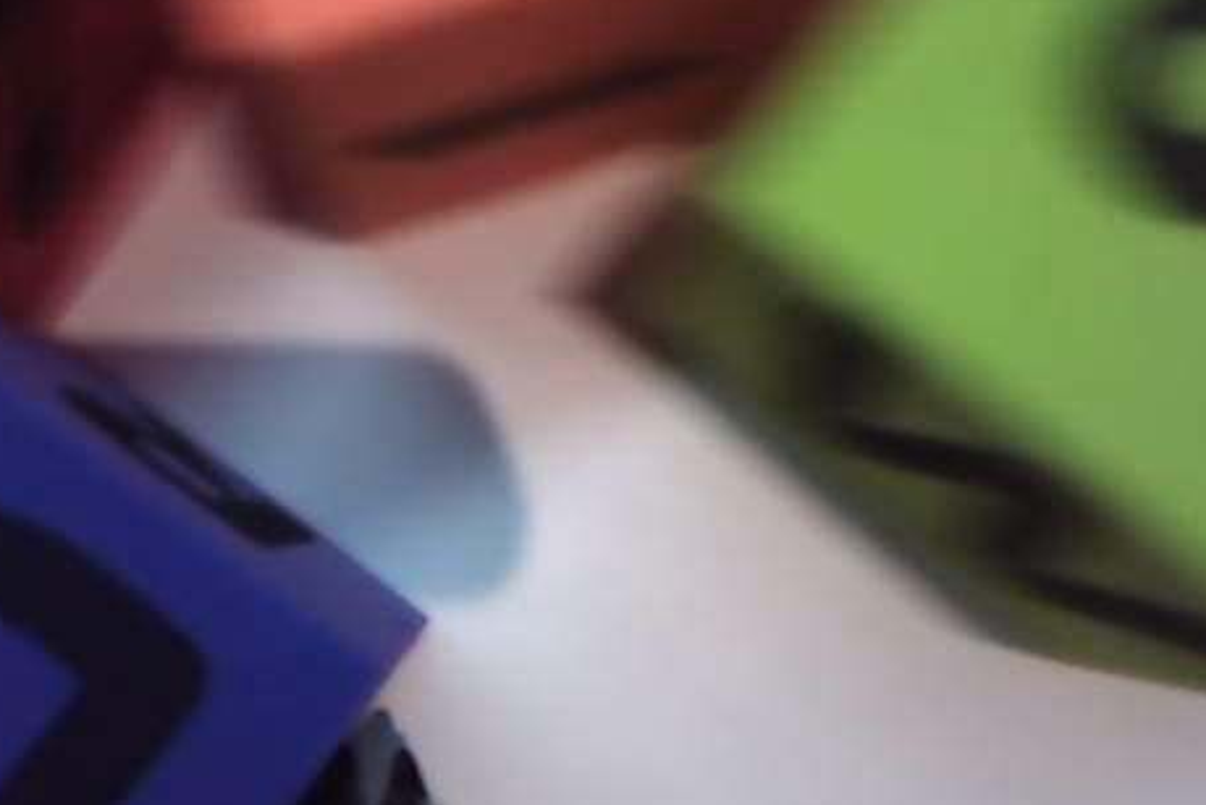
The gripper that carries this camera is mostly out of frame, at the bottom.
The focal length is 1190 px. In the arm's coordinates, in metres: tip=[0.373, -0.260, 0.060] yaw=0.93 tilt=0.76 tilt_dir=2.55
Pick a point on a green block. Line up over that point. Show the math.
Green block: at (984, 266)
Going straight down, the gripper lands at: (370, 797)
Offset right in the image ≈ 0.041 m
Offset up in the image ≈ 0.037 m
Image right, in the arm's axes = (cos(yaw), sin(yaw)) = (cos(0.93), sin(0.93)) = (0.598, 0.802)
Image up, in the arm's axes = (-sin(yaw), cos(yaw)) = (-0.802, 0.598)
Move = offset right · image right + offset up · image up = 0.041 · (0.598, 0.802) + 0.037 · (-0.802, 0.598) = (-0.005, 0.055) m
Target = tip + move = (0.373, -0.260) + (-0.005, 0.055) = (0.368, -0.205) m
Length of the move = √((-0.005)² + 0.055²) = 0.055 m
Lined up before the move (within 0.02 m)? 0.055 ≥ 0.02, so no
